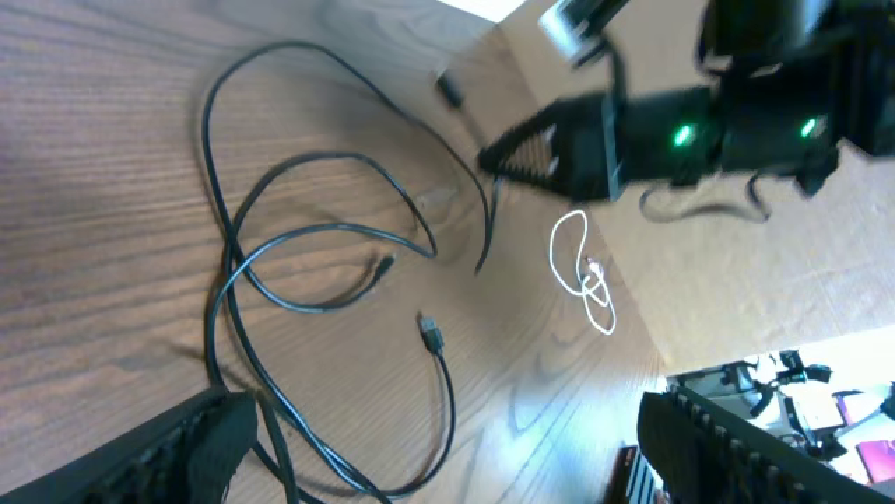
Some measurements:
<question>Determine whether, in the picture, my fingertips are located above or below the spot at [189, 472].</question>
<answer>above</answer>
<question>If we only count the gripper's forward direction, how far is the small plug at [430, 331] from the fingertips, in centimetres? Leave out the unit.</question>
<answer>26.8</answer>
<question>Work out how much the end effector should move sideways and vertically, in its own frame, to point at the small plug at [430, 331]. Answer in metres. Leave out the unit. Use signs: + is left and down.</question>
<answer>(0.019, 0.173)</answer>
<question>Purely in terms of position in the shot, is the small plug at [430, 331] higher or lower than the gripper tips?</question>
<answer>higher</answer>
